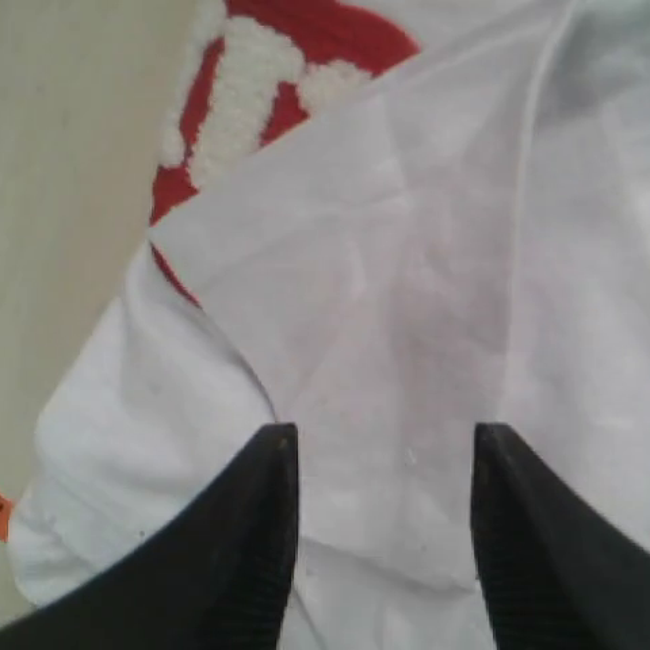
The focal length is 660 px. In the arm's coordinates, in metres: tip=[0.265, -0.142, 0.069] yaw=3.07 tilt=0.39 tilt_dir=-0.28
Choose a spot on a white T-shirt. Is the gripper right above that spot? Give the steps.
White T-shirt: at (396, 298)
Spot straight below the gripper: (455, 383)
Error right in the image ≈ -0.015 m
Error up in the image ≈ 0.019 m
Image right, in the arm's axes = (cos(yaw), sin(yaw)) = (cos(3.07), sin(3.07)) = (-0.997, 0.072)
Image up, in the arm's axes = (-sin(yaw), cos(yaw)) = (-0.072, -0.997)
Move = error right * image right + error up * image up = -0.015 * (-0.997, 0.072) + 0.019 * (-0.072, -0.997) = (0.014, -0.020) m
Target = tip + move = (0.265, -0.142) + (0.014, -0.020) = (0.279, -0.162) m
Distance to move = sqrt(0.014^2 + (-0.020)^2) = 0.024 m
Lined up (within 0.02 m)? 0.024 >= 0.02, so no
